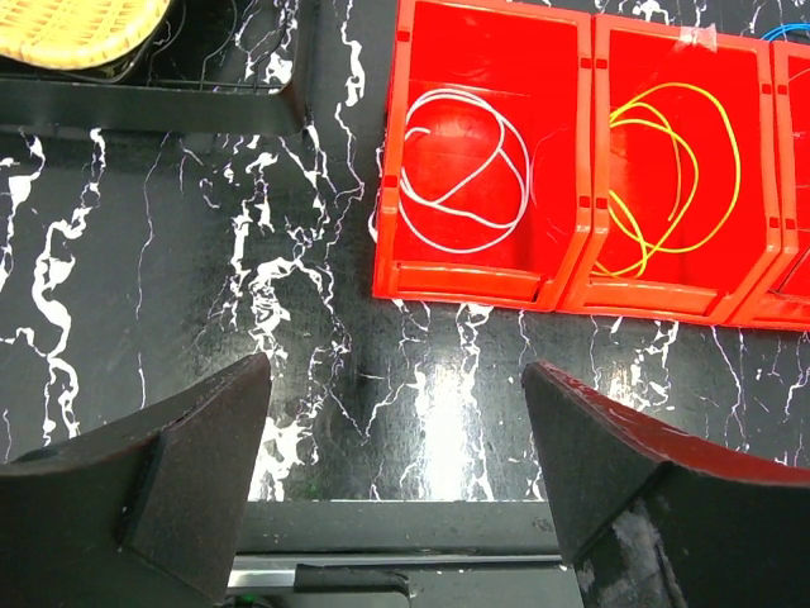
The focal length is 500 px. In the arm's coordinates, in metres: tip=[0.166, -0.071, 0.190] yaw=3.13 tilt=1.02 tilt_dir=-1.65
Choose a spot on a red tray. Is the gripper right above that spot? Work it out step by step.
Red tray: at (522, 56)
Where the gripper would land: (371, 379)
Error right in the image: about 0.093 m
Error up in the image: about 0.210 m
Image right, in the arm's axes = (cos(yaw), sin(yaw)) = (cos(3.13), sin(3.13)) = (-1.000, 0.012)
Image up, in the arm's axes = (-sin(yaw), cos(yaw)) = (-0.012, -1.000)
Move = error right * image right + error up * image up = 0.093 * (-1.000, 0.012) + 0.210 * (-0.012, -1.000) = (-0.096, -0.209) m
Target = tip + move = (0.166, -0.071) + (-0.096, -0.209) = (0.070, -0.280) m
Length of the move = sqrt((-0.096)^2 + (-0.209)^2) = 0.230 m
Lined up (within 0.02 m)? 0.230 >= 0.02, so no
